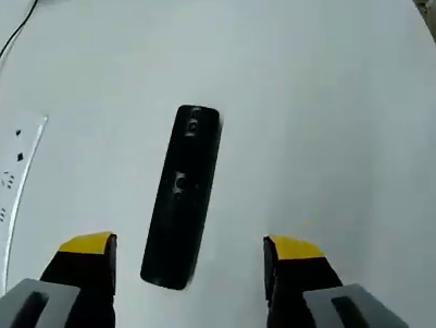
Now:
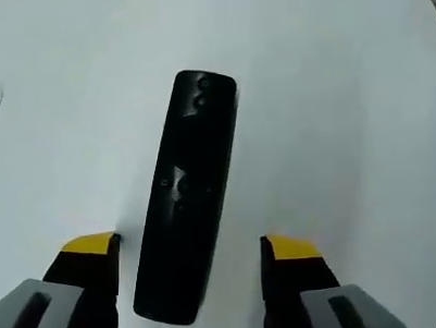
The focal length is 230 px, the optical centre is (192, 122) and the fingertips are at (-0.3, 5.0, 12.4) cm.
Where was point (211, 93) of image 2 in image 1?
[201, 122]
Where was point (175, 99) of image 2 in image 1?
[175, 123]
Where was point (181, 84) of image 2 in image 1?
[181, 114]
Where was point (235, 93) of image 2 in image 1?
[218, 122]
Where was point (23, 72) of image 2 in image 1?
[65, 100]
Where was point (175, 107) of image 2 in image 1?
[175, 128]
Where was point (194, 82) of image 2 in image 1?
[190, 113]
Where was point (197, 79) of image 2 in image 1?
[192, 111]
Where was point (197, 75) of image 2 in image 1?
[192, 108]
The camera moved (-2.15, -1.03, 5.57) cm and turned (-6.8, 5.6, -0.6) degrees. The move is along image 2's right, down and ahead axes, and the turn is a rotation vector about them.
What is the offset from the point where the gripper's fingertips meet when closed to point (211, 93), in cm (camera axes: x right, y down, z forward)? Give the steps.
In image 1: (201, 122)
Lens distortion: small
Without the rotation = (201, 122) rotated by (6.8, -5.6, 0.6) degrees = (179, 95)
Disparity in x = 179 - 211 = -32 px
Pixels from centre = 179 - 192 = -13 px
Depth = (focal length · move right - pixels from centre · move ahead) / disparity = (230 · (-2.15) - (-13) · 5.57) / (-32) = (-494.5 - (-72.41)) / (-32) = -422.09 / (-32) = 13.2 cm
Right of the camera = (x - centre x) · depth / focal length = (211 - 192) · 13.2 / 230 = 1.1 cm
Down from the camera = (y - centre y) · depth / focal length = (93 - 122) · 13.2 / 230 = -1.7 cm
Offset = (right, down, depth) - fingertips = (1.1, -1.7, 13.2) - (-0.3, 5.0, 12.4) = (1.4, -6.7, 0.8) cm
If I closed now, would that point be between the fingertips? no
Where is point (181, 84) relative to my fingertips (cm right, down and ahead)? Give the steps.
In image 1: (181, 114)
Lens distortion: small
Without the rotation = (181, 114) rotated by (6.8, -5.6, 0.6) degrees = (158, 86)
Disparity in x = 158 - 181 = -23 px
Pixels from centre = 158 - 192 = -34 px
Depth = (focal length · move right - pixels from centre · move ahead) / disparity = (230 · (-2.15) - (-34) · 5.57) / (-23) = (-494.5 - (-189.38)) / (-23) = -305.12 / (-23) = 13.3 cm
Right of the camera = (x - centre x) · depth / focal length = (181 - 192) · 13.3 / 230 = -0.6 cm
Down from the camera = (y - centre y) · depth / focal length = (84 - 122) · 13.3 / 230 = -2.2 cm
Offset = (right, down, depth) - fingertips = (-0.6, -2.2, 13.3) - (-0.3, 5.0, 12.4) = (-0.3, -7.2, 0.9) cm
If I closed now, would that point be between the fingertips? no
